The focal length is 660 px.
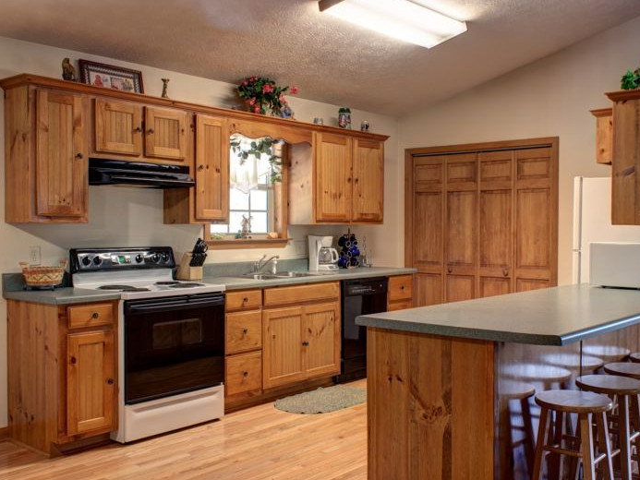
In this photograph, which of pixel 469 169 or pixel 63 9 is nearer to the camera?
pixel 63 9

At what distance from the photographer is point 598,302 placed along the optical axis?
10.6ft

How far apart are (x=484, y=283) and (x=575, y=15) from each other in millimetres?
2413

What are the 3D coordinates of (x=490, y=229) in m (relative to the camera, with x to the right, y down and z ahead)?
(1.56, -0.10, 5.98)

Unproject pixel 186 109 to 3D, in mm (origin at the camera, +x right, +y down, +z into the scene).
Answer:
(-874, -854, 4336)

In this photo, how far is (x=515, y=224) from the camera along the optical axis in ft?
19.1

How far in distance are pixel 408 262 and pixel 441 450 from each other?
4.14 m

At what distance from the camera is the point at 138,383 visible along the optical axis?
3799 mm

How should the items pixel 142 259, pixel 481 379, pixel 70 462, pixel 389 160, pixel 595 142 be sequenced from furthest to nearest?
pixel 389 160, pixel 595 142, pixel 142 259, pixel 70 462, pixel 481 379

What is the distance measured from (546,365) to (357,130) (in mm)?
3563

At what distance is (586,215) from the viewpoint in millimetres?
4789

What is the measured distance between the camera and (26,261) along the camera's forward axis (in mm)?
3922

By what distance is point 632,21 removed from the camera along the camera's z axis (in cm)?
517

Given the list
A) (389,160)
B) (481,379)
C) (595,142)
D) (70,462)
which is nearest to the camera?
(481,379)

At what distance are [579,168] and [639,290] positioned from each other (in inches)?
74.5

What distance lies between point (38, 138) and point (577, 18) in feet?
12.7

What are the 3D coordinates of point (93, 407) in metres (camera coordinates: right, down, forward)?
(-1.25, 0.92, 3.67)

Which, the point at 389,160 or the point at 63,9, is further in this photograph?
the point at 389,160

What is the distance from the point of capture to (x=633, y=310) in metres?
2.93

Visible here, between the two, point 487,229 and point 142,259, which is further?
point 487,229

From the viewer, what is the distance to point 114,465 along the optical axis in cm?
348

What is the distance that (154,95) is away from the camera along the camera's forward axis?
4.45 metres

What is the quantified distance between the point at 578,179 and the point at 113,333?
341cm
